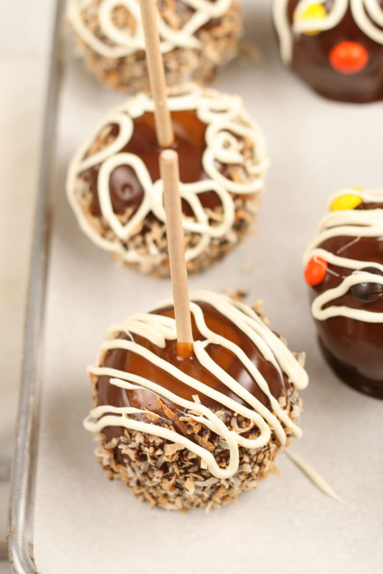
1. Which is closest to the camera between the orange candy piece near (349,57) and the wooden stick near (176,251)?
the wooden stick
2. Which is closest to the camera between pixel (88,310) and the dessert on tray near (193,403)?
the dessert on tray near (193,403)
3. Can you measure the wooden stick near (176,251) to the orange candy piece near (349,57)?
roughly 18.7 cm
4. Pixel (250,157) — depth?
Its depth is about 46.6 cm.
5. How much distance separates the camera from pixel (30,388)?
Roughly 43.9 cm from the viewpoint.
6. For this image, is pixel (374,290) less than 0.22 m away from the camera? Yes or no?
No
